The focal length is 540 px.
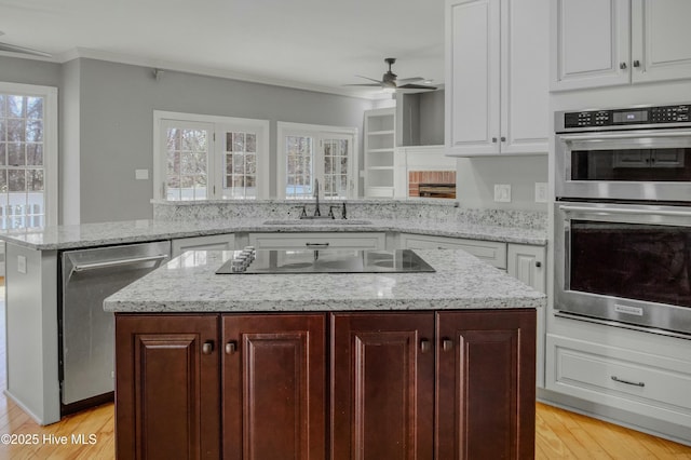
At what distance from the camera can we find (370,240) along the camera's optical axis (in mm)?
3711

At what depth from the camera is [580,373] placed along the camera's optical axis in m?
2.72

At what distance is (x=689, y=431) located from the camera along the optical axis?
2477 mm

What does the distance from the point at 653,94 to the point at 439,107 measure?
6202mm

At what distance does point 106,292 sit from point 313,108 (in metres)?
6.09

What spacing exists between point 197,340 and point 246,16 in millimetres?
4044

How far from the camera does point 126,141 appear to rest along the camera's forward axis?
6449 mm

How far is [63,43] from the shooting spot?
5.78 m

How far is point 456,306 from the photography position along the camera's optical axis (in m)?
1.49

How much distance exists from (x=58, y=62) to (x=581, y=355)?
640cm

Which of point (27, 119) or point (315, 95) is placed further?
point (315, 95)

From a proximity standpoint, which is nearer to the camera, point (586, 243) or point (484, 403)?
point (484, 403)

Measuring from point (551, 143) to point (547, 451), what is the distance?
57.9 inches

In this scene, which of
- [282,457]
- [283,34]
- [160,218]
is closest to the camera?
[282,457]

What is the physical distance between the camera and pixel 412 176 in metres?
8.30

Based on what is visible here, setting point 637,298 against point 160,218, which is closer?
point 637,298

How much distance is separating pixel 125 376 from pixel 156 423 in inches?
6.0

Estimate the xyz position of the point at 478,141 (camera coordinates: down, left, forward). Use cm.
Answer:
(-56, -84, 342)

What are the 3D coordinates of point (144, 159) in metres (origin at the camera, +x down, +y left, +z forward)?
(-0.86, 2.46, 6.61)

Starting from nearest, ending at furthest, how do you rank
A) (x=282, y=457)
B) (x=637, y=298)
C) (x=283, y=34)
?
(x=282, y=457)
(x=637, y=298)
(x=283, y=34)

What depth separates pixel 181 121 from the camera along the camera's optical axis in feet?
22.8

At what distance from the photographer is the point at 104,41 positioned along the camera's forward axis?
5695mm

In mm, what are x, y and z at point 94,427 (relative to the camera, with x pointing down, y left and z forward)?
(952, 1213, 2615)
